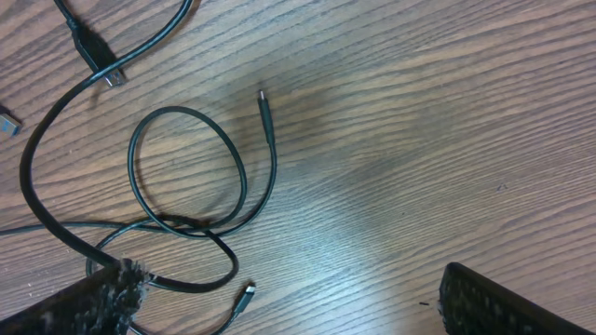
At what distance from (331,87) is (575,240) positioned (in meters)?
0.265

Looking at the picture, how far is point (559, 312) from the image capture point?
0.974 ft

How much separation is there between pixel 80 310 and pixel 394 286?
26.7 cm

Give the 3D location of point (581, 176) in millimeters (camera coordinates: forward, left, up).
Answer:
(253, -242, -9)

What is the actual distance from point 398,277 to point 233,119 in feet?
0.672

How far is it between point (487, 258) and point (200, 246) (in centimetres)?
26.0

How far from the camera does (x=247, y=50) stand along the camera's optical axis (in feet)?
0.708

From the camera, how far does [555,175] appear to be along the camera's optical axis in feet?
0.827

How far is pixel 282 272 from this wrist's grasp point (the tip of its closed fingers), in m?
0.189

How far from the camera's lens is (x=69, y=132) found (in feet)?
0.754

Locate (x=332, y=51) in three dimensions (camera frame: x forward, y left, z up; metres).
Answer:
(0.218, -0.027, 0.083)

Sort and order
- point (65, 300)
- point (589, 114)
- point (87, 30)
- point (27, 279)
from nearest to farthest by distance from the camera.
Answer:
1. point (65, 300)
2. point (87, 30)
3. point (589, 114)
4. point (27, 279)

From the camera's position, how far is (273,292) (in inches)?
11.01

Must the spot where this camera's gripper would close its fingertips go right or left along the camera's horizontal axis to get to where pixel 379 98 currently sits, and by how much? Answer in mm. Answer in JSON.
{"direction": "right", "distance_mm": 64}

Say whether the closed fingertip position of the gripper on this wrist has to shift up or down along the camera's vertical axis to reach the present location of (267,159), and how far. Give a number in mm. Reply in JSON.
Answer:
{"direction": "up", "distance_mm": 40}

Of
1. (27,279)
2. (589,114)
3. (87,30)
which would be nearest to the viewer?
(87,30)

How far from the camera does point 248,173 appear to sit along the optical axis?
0.244 metres

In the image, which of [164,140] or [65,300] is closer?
[65,300]

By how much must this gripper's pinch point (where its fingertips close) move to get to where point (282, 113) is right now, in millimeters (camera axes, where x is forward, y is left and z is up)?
(135, 9, 74)

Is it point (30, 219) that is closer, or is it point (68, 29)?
point (68, 29)

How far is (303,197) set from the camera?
0.252 m

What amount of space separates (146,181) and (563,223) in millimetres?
362

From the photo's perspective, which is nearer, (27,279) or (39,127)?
(39,127)

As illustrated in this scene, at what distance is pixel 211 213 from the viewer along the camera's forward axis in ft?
0.831

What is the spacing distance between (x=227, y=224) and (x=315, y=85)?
0.136 meters

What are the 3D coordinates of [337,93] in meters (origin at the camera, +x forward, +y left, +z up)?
(0.227, -0.032, 0.054)

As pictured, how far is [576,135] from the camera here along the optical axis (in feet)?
0.794
